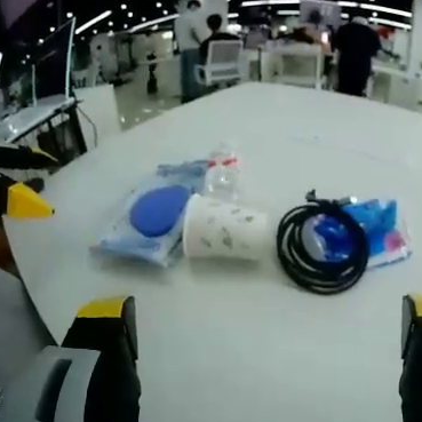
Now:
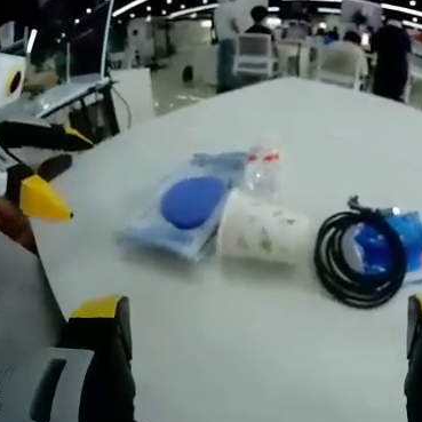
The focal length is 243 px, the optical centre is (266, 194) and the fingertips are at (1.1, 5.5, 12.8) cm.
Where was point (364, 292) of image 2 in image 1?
[328, 279]
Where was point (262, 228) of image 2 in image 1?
[222, 226]
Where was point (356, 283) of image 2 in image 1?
[320, 271]
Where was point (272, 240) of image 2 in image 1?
[233, 237]
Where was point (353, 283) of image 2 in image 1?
[317, 271]
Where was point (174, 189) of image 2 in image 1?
[141, 200]
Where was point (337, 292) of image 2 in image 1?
[302, 281]
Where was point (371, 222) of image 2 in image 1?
[330, 213]
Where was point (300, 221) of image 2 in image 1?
[258, 217]
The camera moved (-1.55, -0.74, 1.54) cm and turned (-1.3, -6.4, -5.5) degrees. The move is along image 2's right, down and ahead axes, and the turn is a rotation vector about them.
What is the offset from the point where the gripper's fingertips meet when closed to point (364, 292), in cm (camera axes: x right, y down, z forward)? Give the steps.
Match in image 1: (328, 279)
Lens distortion: too large to triangulate
Estimated depth: about 21.0 cm
Right of the camera: about 9.6 cm
Down from the camera: about 9.6 cm
Offset = (right, down, depth) - fingertips = (9.6, 9.6, 21.0) - (1.1, 5.5, 12.8) = (8.5, 4.1, 8.2) cm
Between the fingers? no
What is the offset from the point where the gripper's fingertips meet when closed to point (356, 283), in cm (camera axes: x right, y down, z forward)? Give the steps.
Match in image 1: (320, 271)
Lens distortion: too large to triangulate
Estimated depth: about 21.5 cm
Right of the camera: about 8.8 cm
Down from the camera: about 8.7 cm
Offset = (right, down, depth) - fingertips = (8.8, 8.7, 21.5) - (1.1, 5.5, 12.8) = (7.7, 3.2, 8.7) cm
Between the fingers? no
